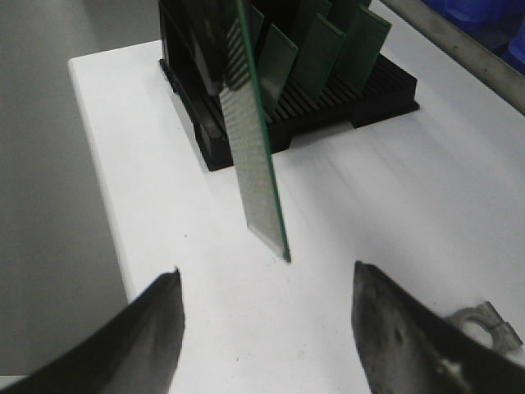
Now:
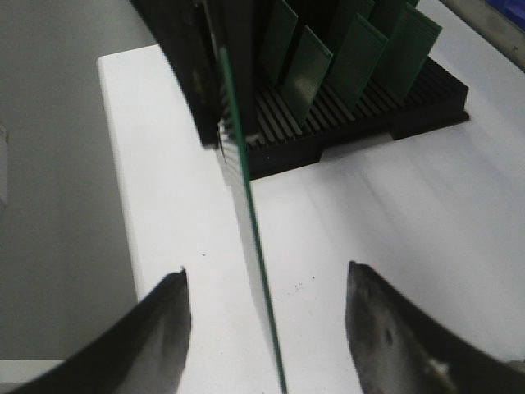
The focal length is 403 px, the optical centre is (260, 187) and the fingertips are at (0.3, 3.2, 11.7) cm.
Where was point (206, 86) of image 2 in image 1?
[215, 32]
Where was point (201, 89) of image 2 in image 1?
[211, 34]
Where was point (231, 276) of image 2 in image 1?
[213, 253]
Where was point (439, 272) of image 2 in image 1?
[401, 240]
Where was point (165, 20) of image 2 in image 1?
out of view
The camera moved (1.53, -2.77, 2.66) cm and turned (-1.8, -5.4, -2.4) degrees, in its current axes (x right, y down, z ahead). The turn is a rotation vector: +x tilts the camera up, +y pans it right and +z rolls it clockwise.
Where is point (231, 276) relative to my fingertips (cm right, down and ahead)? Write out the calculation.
Match in image 1: (213, 253)
Lens distortion: small
Without the rotation = (213, 253) rotated by (1.8, 5.4, 2.4) degrees = (249, 238)
Parallax in y = 238 - 276 = -38 px
Pixels from centre = 238 - 187 = 51 px
Depth = (focal length * move down - pixels from centre * move ahead) / parallax = (403 * (-2.77) - 51 * 2.66) / (-38) = (-1116.31 - 135.66) / (-38) = -1251.97 / (-38) = 32.9 cm
Right of the camera = (x - centre x) * depth / focal length = (231 - 260) * 32.9 / 403 = -2.4 cm
Down from the camera = (y - centre y) * depth / focal length = (276 - 187) * 32.9 / 403 = 7.3 cm
From the fingertips = (right, down, depth) - fingertips = (-2.4, 7.3, 32.9) - (0.3, 3.2, 11.7) = (-2.7, 4.1, 21.2) cm
Between the fingers? no
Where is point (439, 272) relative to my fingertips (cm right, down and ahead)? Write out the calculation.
Match in image 1: (401, 240)
Lens distortion: small
Without the rotation = (401, 240) rotated by (1.8, 5.4, 2.4) degrees = (442, 236)
Parallax in y = 236 - 272 = -36 px
Pixels from centre = 236 - 187 = 49 px
Depth = (focal length * move down - pixels from centre * move ahead) / parallax = (403 * (-2.77) - 49 * 2.66) / (-36) = (-1116.31 - 130.34) / (-36) = -1246.65 / (-36) = 34.6 cm
Right of the camera = (x - centre x) * depth / focal length = (439 - 260) * 34.6 / 403 = 15.4 cm
Down from the camera = (y - centre y) * depth / focal length = (272 - 187) * 34.6 / 403 = 7.3 cm
From the fingertips = (right, down, depth) - fingertips = (15.4, 7.3, 34.6) - (0.3, 3.2, 11.7) = (15.1, 4.1, 22.9) cm
Between the fingers? no
